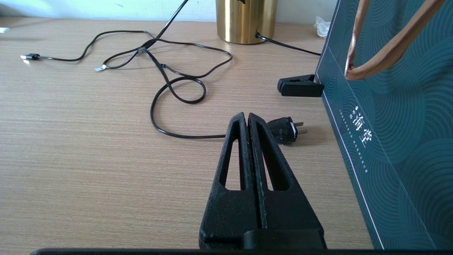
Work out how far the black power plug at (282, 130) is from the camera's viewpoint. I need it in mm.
266

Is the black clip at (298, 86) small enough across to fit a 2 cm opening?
no

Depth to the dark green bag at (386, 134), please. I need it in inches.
7.5

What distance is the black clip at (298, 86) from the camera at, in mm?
336

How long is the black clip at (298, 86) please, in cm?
6.7

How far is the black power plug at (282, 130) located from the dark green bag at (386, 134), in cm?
10.2

